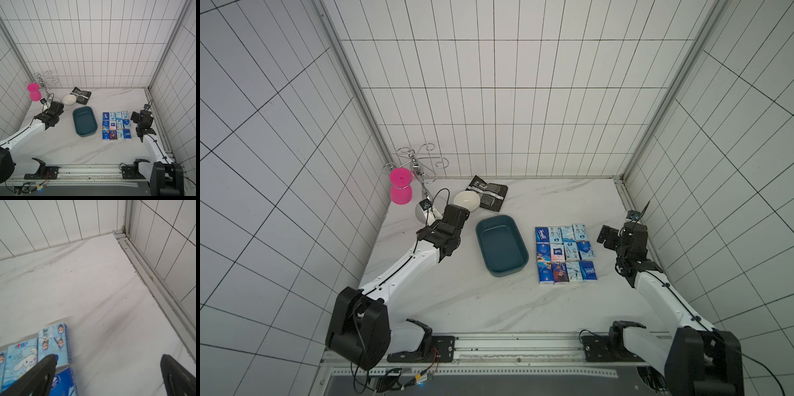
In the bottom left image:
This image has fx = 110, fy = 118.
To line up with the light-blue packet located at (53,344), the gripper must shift left.
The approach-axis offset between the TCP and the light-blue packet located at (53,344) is 8.3cm.
